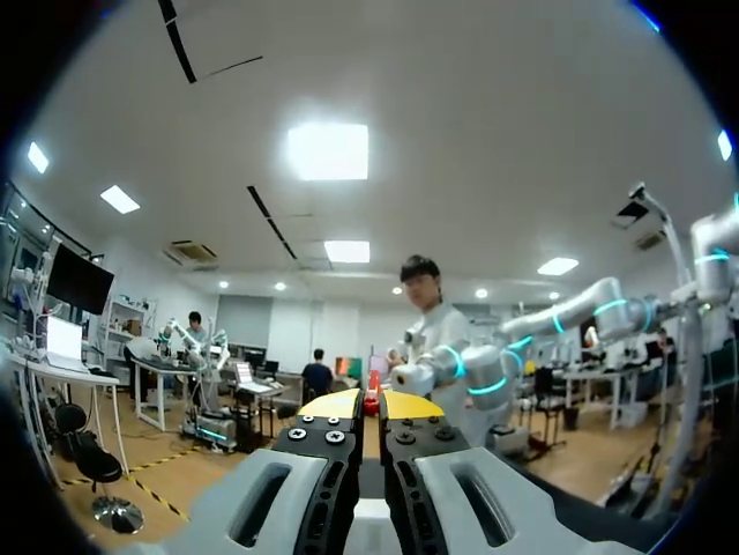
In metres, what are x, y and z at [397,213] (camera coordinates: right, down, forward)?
(0.246, -0.791, 2.584)

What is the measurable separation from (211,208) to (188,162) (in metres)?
0.799

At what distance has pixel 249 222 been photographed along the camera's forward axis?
268.1 centimetres

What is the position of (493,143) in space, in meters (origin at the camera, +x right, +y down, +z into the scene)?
(0.933, -1.118, 1.529)

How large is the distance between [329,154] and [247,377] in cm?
232.9

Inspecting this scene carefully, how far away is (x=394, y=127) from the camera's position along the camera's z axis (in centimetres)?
150.5

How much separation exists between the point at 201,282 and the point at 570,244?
23.536ft

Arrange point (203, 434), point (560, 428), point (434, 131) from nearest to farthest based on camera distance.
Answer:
point (434, 131) < point (203, 434) < point (560, 428)

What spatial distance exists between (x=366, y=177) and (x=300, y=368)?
437.7 cm

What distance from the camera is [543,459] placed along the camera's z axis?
155.1 centimetres

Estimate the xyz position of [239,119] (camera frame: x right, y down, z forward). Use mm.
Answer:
(-1000, -1227, 1289)

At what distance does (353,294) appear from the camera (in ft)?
16.522

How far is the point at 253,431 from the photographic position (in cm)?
231.7

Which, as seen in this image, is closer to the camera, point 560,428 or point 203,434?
point 203,434

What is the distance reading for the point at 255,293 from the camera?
5202 millimetres

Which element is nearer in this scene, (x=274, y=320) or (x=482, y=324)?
(x=482, y=324)

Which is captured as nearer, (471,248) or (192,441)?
(192,441)

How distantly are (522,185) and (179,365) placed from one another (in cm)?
449.3

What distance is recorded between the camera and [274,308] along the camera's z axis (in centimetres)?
542.9

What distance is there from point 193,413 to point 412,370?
325.7 cm

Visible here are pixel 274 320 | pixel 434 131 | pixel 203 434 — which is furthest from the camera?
pixel 274 320

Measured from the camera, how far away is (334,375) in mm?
4583

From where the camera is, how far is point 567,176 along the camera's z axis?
5.351 ft
